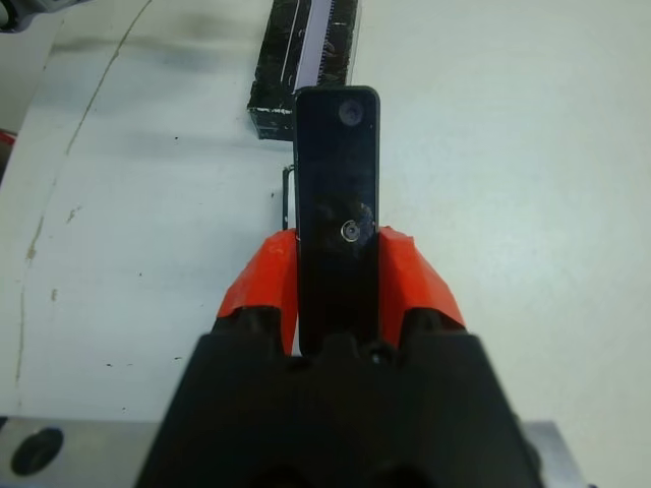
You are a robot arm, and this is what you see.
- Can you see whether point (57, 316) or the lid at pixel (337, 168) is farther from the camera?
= point (57, 316)
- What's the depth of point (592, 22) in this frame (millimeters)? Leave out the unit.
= 210
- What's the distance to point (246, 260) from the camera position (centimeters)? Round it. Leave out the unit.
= 17
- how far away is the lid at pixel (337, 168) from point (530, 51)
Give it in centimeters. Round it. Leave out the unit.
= 20
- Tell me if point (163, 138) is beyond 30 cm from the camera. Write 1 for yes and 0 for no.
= 0
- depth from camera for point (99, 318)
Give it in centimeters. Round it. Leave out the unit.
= 16
